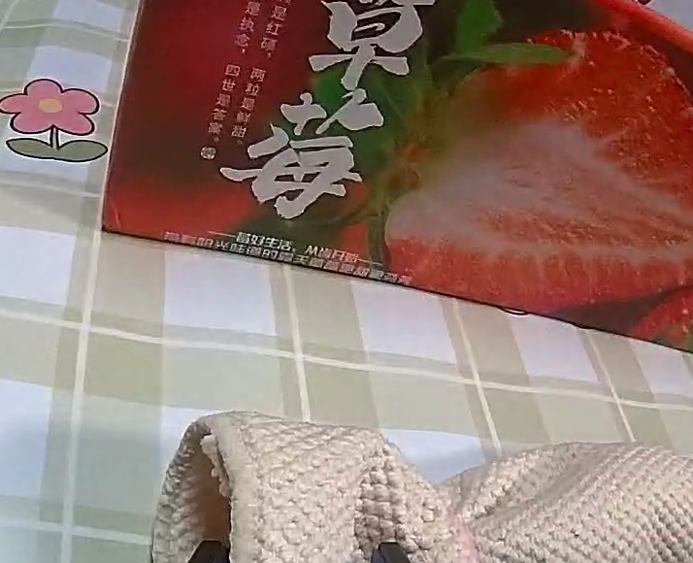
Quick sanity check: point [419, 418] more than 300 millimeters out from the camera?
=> no
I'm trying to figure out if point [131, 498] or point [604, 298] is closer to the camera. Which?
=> point [131, 498]
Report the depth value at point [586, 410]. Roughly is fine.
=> ~259 millimeters
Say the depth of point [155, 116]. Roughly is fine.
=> ~203 millimeters
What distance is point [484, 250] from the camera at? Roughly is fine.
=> ~255 millimeters
